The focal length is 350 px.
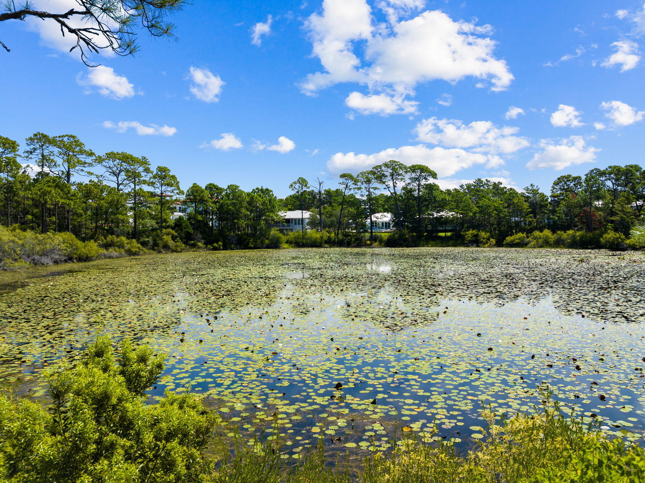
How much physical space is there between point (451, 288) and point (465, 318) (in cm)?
540

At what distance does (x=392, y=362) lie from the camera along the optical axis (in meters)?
7.15

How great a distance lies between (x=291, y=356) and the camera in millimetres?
7572

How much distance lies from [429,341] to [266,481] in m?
6.16

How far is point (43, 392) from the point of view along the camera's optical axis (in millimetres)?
5710

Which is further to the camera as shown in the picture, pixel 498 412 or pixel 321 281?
pixel 321 281

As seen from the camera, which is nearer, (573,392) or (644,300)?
(573,392)

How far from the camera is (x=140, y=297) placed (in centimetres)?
1395

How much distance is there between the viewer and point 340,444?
4.41 meters

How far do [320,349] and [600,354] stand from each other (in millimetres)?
5910

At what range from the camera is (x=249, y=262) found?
29733 mm

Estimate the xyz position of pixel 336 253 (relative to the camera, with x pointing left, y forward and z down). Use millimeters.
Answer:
(-1603, 40786, 1442)

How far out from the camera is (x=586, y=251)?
37.8 metres

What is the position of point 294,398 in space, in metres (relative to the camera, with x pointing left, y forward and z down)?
(0.45, 5.68, 2.50)

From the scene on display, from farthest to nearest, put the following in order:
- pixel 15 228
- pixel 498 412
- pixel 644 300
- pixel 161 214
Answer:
pixel 161 214
pixel 15 228
pixel 644 300
pixel 498 412

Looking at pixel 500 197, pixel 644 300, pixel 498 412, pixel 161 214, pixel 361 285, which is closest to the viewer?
pixel 498 412

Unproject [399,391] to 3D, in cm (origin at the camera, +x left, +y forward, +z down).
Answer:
(-128, 586, 249)

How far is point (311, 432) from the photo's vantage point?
4685 millimetres

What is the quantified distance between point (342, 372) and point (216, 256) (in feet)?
102

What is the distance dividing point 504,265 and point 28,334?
2645 centimetres

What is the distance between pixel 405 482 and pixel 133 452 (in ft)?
7.10

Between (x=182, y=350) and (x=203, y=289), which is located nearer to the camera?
(x=182, y=350)

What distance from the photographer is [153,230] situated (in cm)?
4351
